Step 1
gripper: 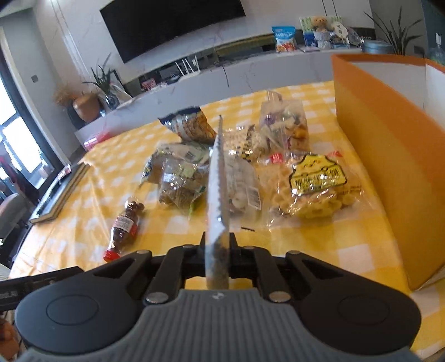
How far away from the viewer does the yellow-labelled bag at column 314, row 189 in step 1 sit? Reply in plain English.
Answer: About 0.18 m.
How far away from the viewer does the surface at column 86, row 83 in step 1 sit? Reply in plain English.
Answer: Looks like 1.75 m.
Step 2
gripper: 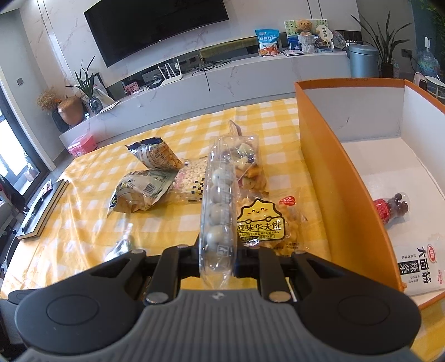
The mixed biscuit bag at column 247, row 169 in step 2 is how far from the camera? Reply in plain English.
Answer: Looks like 0.25 m.
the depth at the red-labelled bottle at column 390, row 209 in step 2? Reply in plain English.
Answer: Approximately 0.17 m.
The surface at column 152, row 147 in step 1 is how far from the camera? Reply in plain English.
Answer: 0.44 m from the camera.
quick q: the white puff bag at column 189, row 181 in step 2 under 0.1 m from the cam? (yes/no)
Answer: No.
